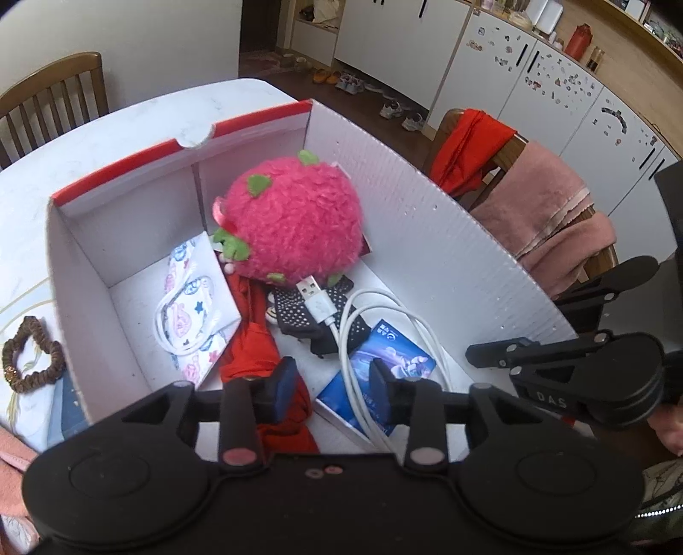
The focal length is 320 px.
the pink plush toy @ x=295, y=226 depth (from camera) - 16.2 cm.
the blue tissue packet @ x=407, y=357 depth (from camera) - 19.4 cm.
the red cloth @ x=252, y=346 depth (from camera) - 16.8 cm.
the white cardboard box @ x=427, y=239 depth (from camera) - 19.8 cm.
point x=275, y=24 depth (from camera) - 202.1 cm.
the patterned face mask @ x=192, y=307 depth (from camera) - 19.5 cm.
